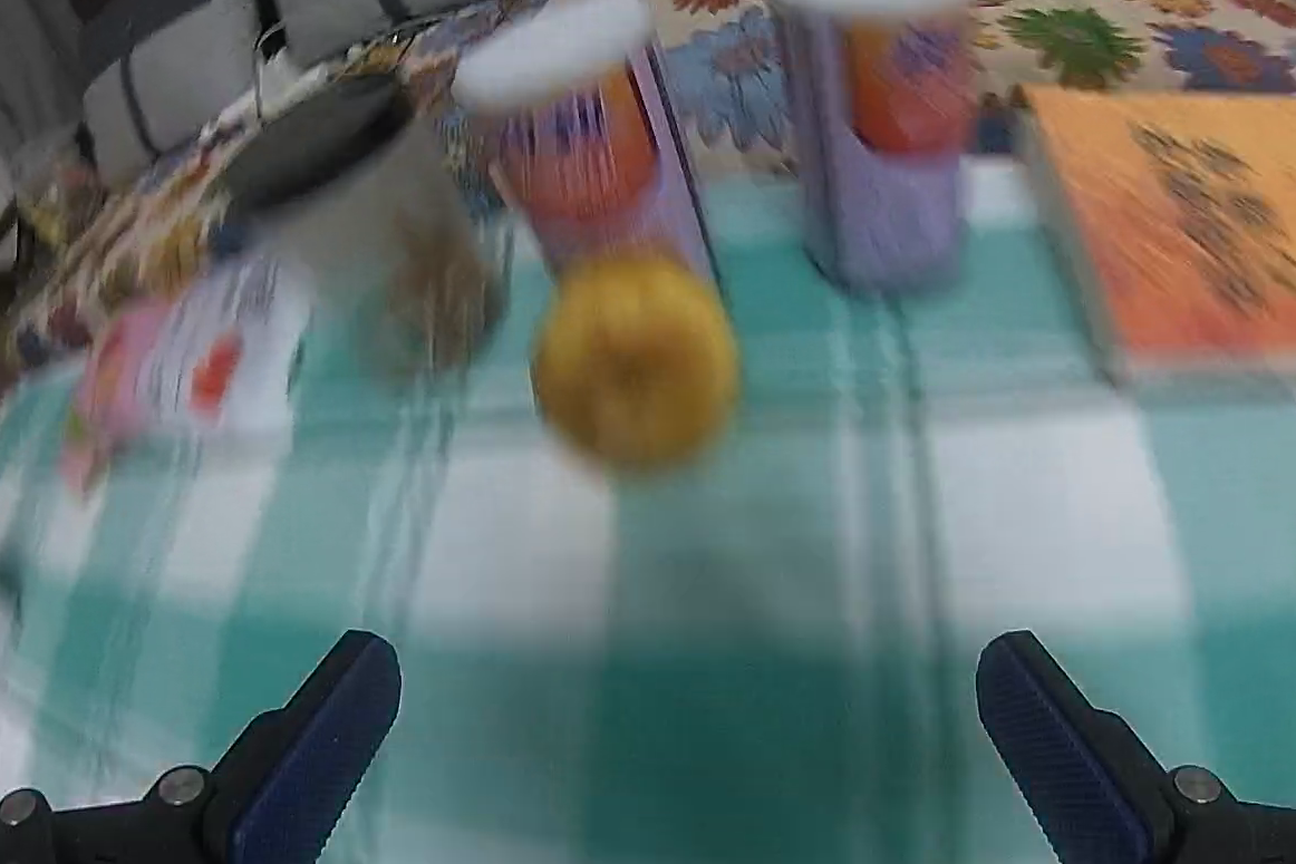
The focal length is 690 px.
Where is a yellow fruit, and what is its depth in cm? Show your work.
Location: (632, 369)
Endpoints: (597, 458), (682, 266)
Apparent size = sqrt((682 - 597)^2 + (458 - 266)^2) = 210 px
Actual size ≈ 6.3 cm
Distance from the camera = focal length * actual size / apparent size = 690 * 6.3 / 210 = 20.7 cm
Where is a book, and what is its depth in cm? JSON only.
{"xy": [1234, 233], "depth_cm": 19.1}
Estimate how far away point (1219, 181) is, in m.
0.202
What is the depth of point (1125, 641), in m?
0.158
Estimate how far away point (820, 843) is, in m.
0.152
